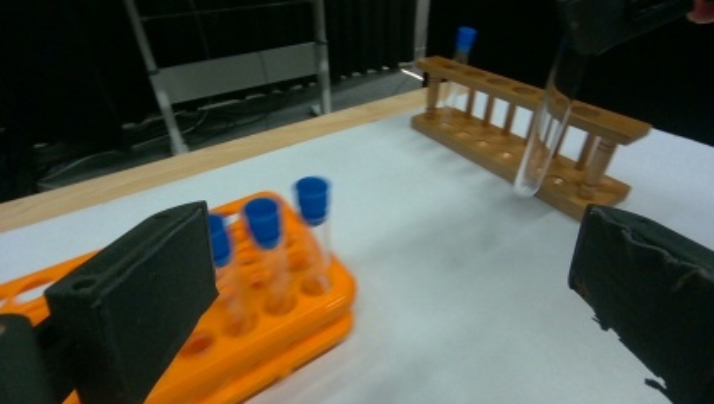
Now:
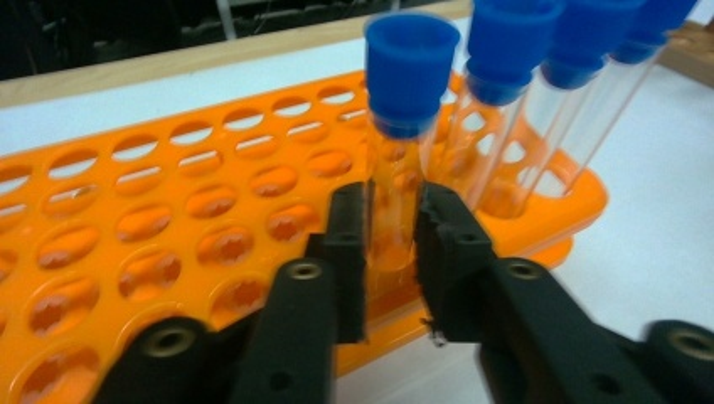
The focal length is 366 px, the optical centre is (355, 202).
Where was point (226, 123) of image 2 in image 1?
hidden
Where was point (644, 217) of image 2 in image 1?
[426, 289]
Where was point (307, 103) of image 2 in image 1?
hidden
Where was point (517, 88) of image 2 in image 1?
[222, 259]
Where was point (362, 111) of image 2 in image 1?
hidden
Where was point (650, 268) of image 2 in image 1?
[419, 327]
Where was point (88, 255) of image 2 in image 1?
out of view
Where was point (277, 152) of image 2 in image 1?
hidden
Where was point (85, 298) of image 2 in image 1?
out of view
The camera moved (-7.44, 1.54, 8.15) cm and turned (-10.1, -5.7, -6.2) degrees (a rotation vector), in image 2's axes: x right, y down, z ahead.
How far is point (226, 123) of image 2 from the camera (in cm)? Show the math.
Match in image 1: hidden, so can't triangulate
Depth: about 16.4 cm
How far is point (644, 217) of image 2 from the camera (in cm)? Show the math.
Match in image 1: (426, 289)
Lens distortion: small
Corrected for the turn = (426, 289) rotated by (10.1, 5.7, 6.2) degrees = (456, 233)
Shift in x = 456 - 644 = -188 px
Pixels from centre = 456 - 355 = 101 px
Depth = (focal length * move right - pixels from centre * move ahead) / shift = (366 * (-7.44) - 101 * 8.15) / (-188) = (-2723.04 - 823.15) / (-188) = -3546.19 / (-188) = 18.9 cm
